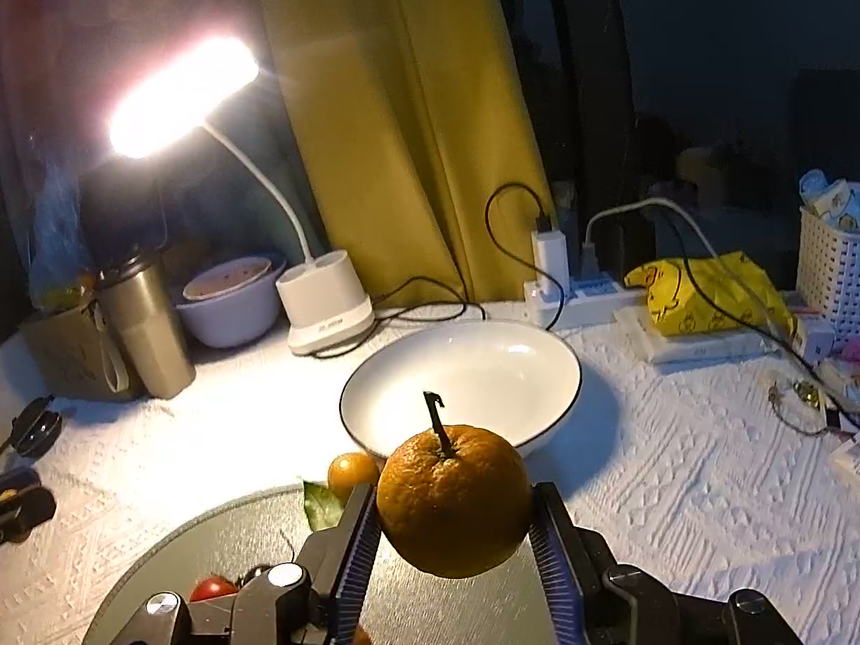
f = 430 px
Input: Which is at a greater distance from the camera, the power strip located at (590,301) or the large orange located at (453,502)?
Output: The power strip is further away.
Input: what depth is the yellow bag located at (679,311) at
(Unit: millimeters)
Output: The yellow bag located at (679,311) sits about 307 millimeters away.
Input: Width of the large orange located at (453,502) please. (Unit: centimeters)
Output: Looks like 4.0 centimeters.
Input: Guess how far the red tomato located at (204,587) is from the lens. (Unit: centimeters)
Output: Roughly 18.4 centimeters.
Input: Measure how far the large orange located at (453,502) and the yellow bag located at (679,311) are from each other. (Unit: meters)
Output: approx 0.287 meters
